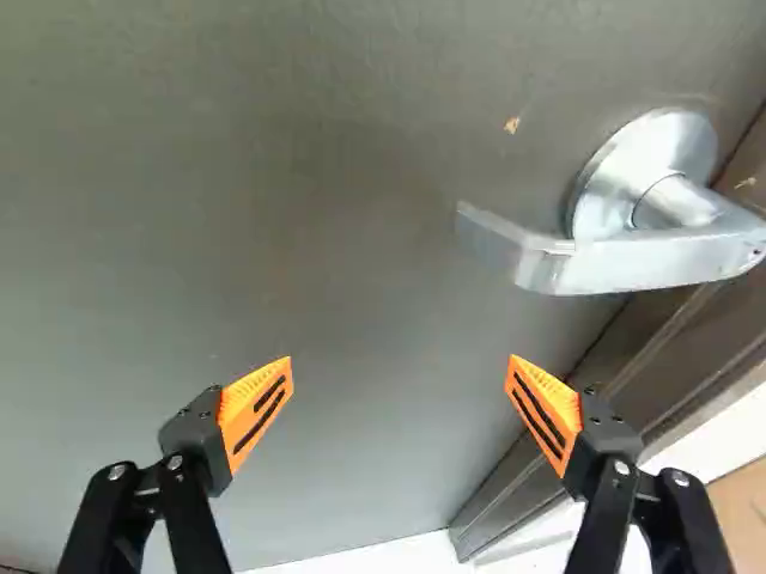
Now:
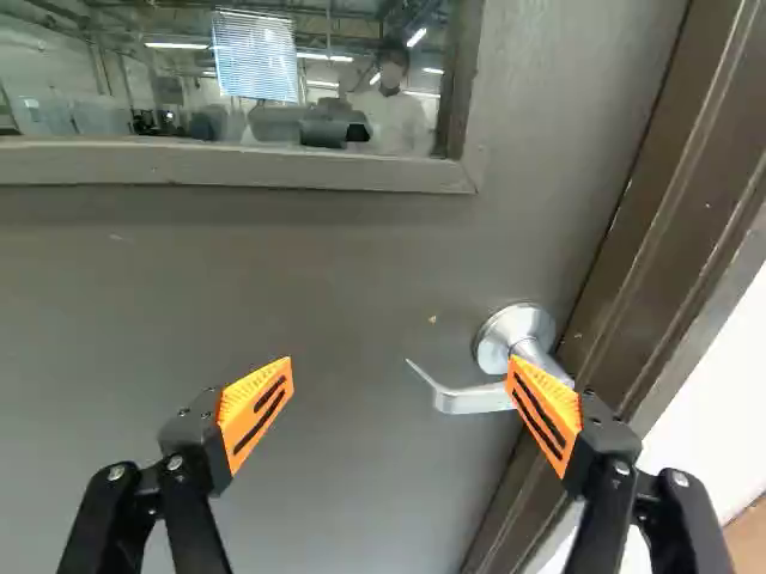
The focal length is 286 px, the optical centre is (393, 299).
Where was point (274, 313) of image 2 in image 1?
[194, 78]
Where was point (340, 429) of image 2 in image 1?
[346, 333]
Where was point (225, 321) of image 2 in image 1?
[97, 93]
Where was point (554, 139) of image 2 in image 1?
out of view
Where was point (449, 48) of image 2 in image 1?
out of view
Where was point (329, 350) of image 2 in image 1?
[318, 185]
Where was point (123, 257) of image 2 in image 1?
out of view
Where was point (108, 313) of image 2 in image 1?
out of view
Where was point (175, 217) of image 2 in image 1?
out of view
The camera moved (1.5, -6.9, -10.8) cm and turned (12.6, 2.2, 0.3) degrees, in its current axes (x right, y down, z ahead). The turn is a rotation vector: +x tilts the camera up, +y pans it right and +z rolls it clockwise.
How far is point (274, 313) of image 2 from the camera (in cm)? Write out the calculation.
Match in image 1: (194, 78)
Lens distortion: small
Without the rotation = (194, 78) rotated by (-12.6, -2.2, -0.3) degrees = (203, 162)
Shift in y = 162 − 313 = -151 px
Pixels from centre = 162 − 299 = -137 px
Depth = (focal length × move down − pixels from centre × move ahead) / shift = (286 × (-6.9) − (-137) × (-10.8)) / (-151) = (-1973.4 − 1479.6) / (-151) = -3453 / (-151) = 22.9 cm
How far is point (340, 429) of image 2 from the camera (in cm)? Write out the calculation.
Match in image 1: (346, 333)
Lens distortion: small
Without the rotation = (346, 333) rotated by (-12.6, -2.2, -0.3) degrees = (332, 400)
Shift in y = 400 − 429 = -29 px
Pixels from centre = 400 − 299 = 101 px
Depth = (focal length × move down − pixels from centre × move ahead) / shift = (286 × (-6.9) − 101 × (-10.8)) / (-29) = (-1973.4 − (-1090.8)) / (-29) = -882.6 / (-29) = 30.4 cm
